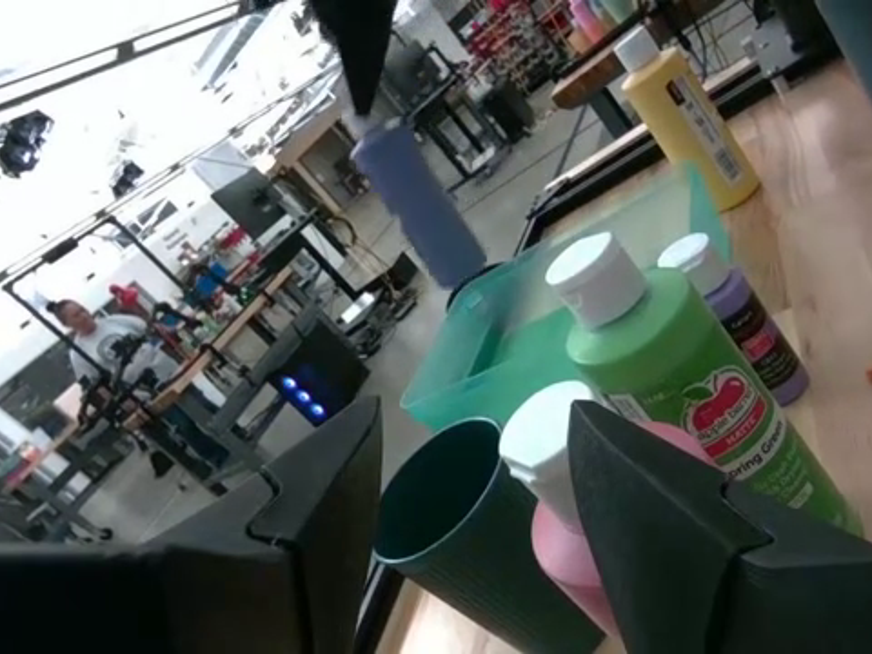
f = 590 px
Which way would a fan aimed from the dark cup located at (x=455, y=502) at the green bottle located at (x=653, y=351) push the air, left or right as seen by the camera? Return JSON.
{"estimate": "right"}

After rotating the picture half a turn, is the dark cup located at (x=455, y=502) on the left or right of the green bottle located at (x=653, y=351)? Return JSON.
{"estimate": "right"}

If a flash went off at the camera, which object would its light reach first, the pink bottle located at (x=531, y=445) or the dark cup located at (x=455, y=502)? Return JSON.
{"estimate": "the pink bottle"}

